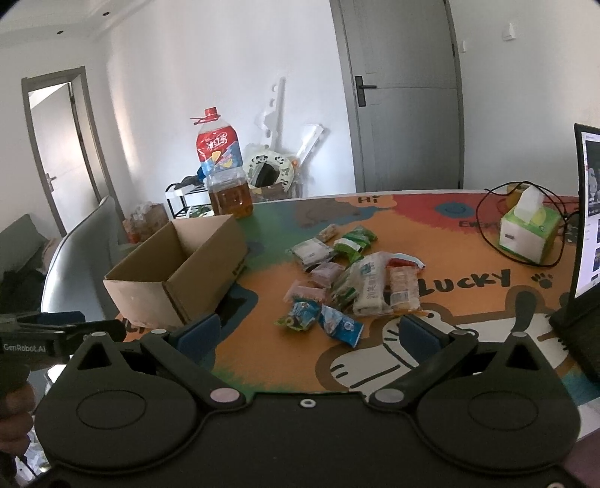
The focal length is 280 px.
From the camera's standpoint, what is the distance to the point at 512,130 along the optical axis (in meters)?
1.016

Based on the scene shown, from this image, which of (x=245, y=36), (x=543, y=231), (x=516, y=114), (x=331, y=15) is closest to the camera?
(x=543, y=231)

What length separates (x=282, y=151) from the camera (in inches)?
79.73

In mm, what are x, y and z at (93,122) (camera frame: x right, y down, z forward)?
(-2114, -1234, 1936)

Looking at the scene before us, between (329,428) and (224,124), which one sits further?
(224,124)

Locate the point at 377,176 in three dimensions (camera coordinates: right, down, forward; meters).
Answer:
(0.524, -0.546, 2.039)

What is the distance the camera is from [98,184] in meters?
2.228

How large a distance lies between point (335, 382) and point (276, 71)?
2.058 meters

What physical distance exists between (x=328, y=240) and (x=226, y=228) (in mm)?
198

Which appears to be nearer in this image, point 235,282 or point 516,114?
point 235,282

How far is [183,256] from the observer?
0.531m

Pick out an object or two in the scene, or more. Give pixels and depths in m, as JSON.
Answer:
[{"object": "snacks", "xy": [345, 285], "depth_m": 0.353}]

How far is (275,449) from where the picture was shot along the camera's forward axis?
1.63 inches

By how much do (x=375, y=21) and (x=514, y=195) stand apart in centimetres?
170.4

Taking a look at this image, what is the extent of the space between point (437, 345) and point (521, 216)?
1.396 ft

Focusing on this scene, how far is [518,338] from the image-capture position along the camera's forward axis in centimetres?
7.0

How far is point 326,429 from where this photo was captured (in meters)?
0.047

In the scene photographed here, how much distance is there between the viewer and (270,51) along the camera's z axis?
5.444 ft
